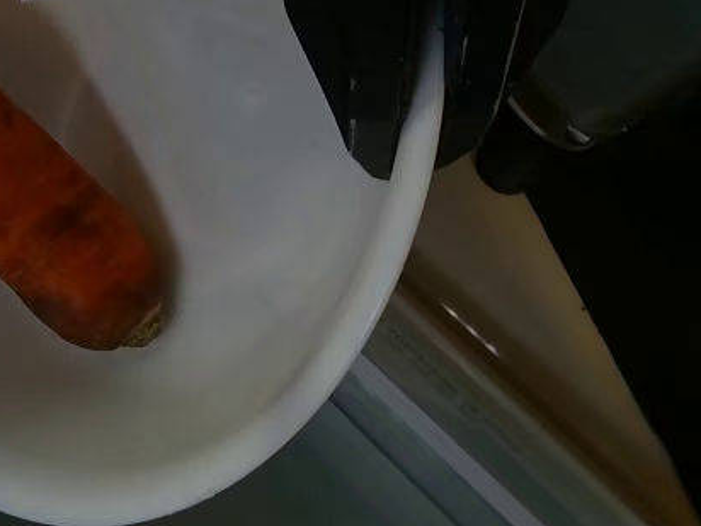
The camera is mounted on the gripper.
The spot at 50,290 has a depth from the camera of 5.1 inches.
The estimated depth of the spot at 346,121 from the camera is 3.2 inches.
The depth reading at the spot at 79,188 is 5.3 inches.
